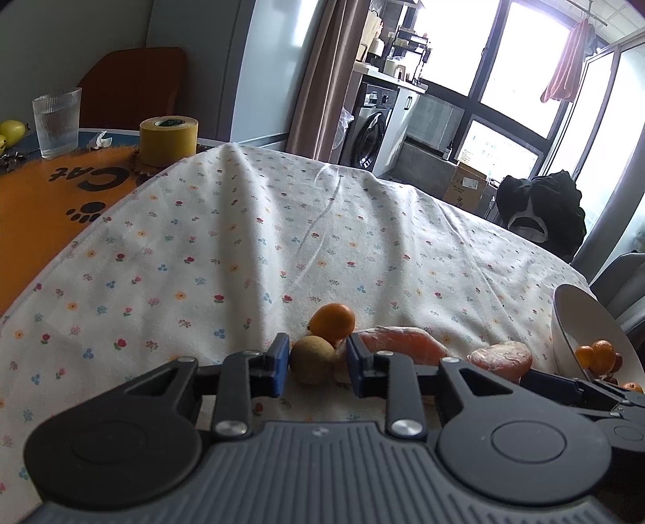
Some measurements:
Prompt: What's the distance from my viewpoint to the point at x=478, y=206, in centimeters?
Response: Approx. 224.2 cm

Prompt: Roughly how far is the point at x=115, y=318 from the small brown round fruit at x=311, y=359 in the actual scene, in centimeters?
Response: Approx. 12.5 cm

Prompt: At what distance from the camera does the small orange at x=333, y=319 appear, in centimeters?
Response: Approx. 18.2 cm

